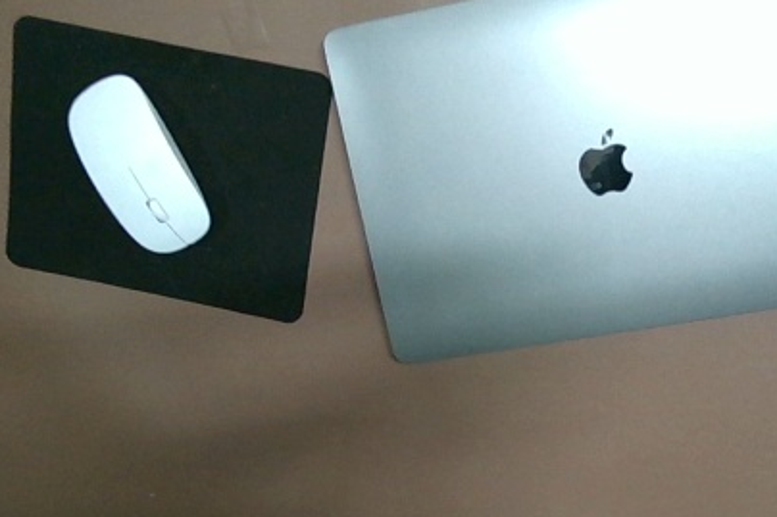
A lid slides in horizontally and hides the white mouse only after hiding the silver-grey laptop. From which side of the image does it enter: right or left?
Right.

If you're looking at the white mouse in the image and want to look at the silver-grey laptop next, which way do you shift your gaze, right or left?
Right.

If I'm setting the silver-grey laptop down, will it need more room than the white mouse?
Yes.

